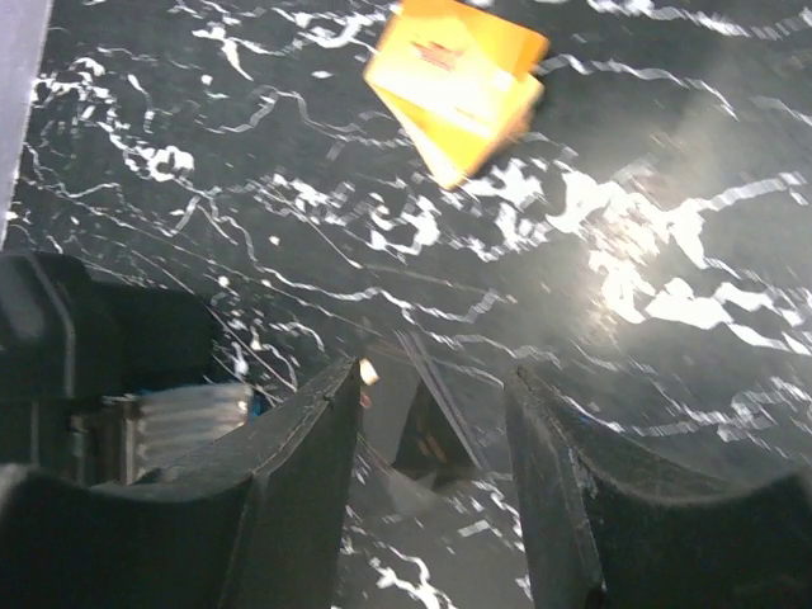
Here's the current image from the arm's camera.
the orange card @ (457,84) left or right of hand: Right
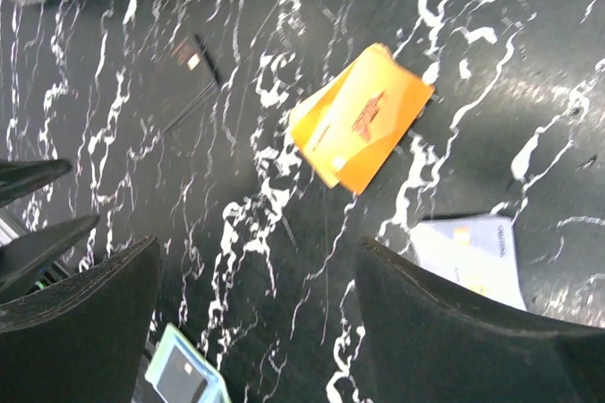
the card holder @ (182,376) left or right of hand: Left
